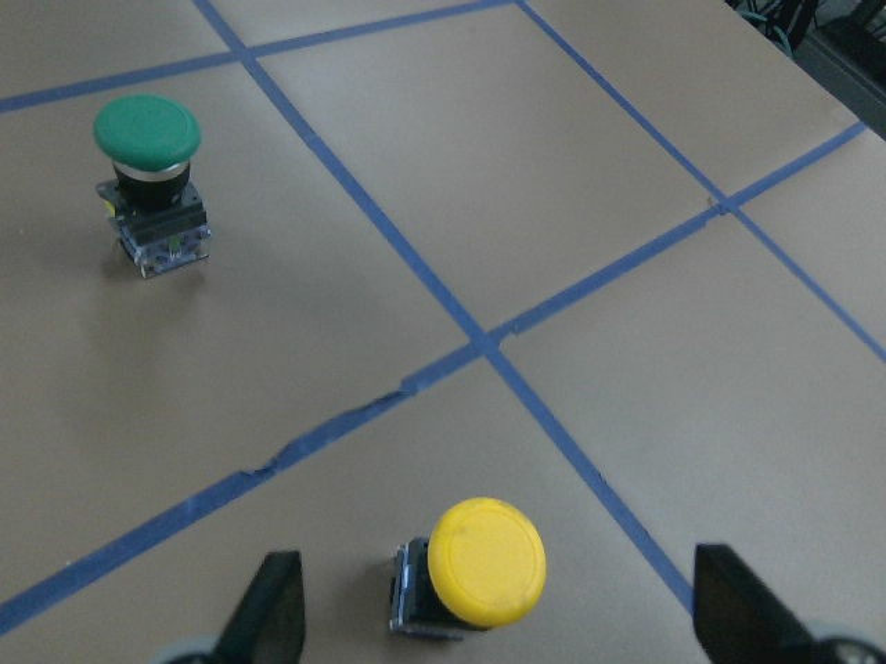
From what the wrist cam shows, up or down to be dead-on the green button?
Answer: Up, as the camera sees it.
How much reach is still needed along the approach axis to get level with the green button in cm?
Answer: 10.1 cm or so.
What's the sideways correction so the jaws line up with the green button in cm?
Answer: From here, 12.8 cm left.
